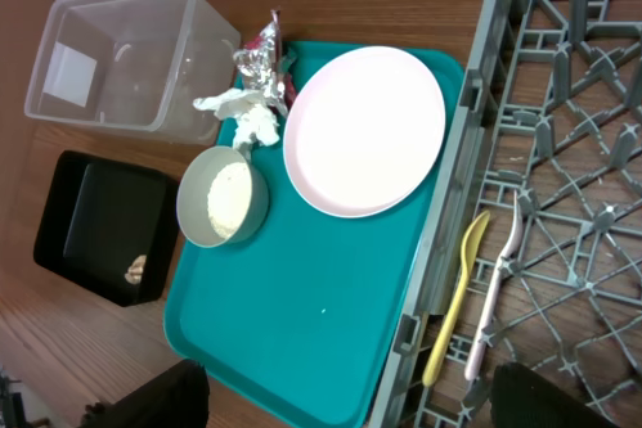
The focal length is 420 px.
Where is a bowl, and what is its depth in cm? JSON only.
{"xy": [219, 156], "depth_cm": 50.6}
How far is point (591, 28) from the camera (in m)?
0.350
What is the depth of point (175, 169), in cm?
59.2
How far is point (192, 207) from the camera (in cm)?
52.2
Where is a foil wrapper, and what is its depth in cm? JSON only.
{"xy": [263, 63], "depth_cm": 48.7}
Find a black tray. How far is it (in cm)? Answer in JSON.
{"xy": [108, 220], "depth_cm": 64.3}
